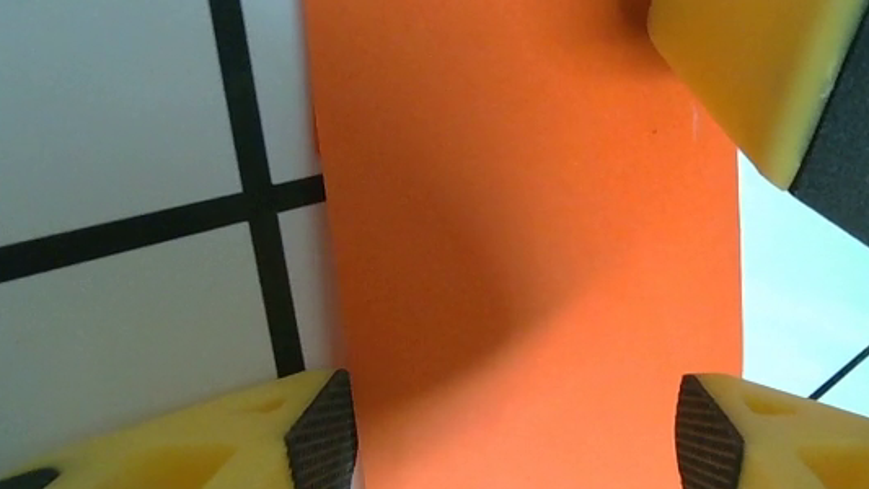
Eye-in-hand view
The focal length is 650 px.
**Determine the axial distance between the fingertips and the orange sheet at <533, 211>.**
That'd be 31 millimeters.

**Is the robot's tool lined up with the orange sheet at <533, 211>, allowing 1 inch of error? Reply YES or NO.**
YES

